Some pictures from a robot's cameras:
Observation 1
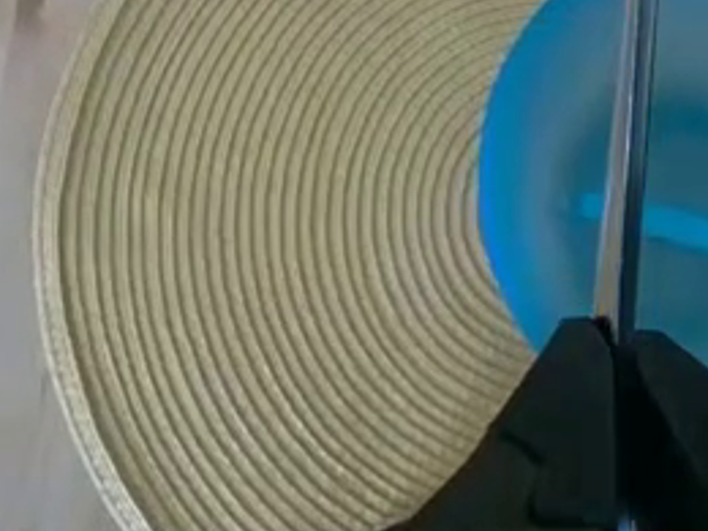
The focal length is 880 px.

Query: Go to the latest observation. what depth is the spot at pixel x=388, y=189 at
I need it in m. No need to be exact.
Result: ~0.32 m
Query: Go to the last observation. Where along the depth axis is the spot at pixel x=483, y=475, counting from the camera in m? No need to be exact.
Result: ~0.07 m
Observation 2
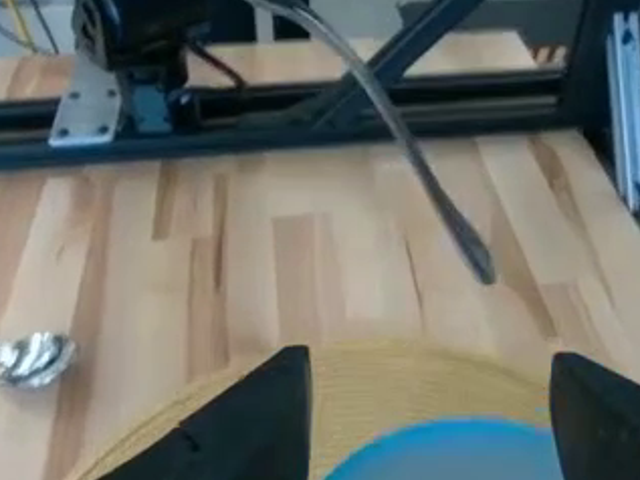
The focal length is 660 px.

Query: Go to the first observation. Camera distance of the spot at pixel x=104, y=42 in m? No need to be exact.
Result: ~0.33 m
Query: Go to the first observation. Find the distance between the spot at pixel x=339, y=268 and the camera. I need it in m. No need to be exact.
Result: ~0.32 m
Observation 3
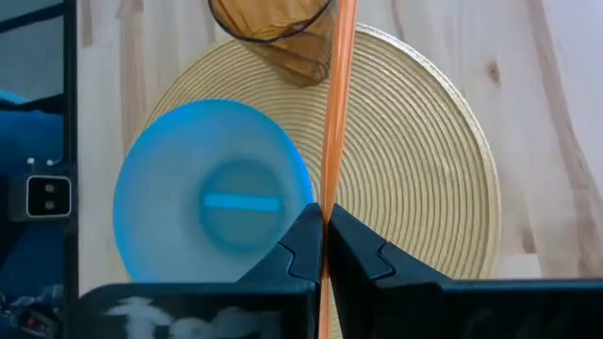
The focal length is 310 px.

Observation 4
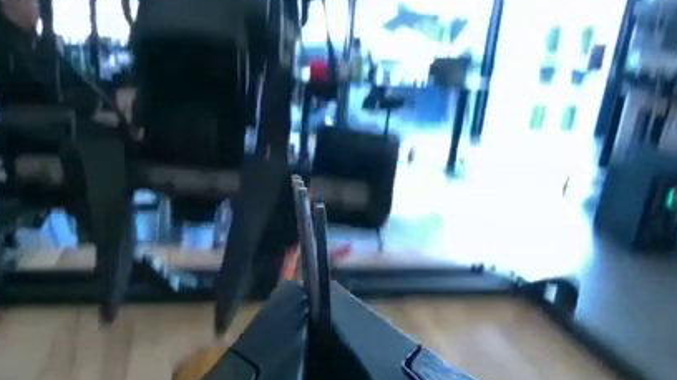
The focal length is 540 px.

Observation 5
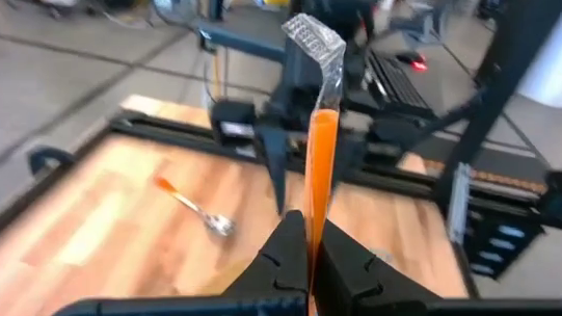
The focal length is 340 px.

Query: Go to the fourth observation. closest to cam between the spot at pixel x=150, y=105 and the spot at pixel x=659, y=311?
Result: the spot at pixel x=150, y=105
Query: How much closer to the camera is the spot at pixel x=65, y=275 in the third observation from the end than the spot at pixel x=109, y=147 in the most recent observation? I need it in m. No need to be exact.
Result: 0.35 m
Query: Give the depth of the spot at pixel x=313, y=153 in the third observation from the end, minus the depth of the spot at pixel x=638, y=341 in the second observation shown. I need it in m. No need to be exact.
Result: -0.11 m
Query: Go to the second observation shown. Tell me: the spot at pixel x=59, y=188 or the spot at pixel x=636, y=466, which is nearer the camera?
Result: the spot at pixel x=636, y=466
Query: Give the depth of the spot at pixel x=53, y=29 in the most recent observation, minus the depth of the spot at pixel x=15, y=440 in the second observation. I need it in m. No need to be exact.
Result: 2.97 m
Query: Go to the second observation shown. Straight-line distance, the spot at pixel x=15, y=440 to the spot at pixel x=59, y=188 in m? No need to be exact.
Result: ~0.22 m
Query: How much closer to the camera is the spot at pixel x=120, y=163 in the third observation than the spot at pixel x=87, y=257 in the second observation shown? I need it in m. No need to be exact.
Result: 0.13 m
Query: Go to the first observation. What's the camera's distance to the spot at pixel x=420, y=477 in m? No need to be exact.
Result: ~0.31 m
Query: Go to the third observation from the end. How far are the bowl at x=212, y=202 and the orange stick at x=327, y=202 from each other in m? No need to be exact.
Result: ~0.23 m
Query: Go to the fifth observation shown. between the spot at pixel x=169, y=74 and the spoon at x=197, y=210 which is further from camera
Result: the spot at pixel x=169, y=74
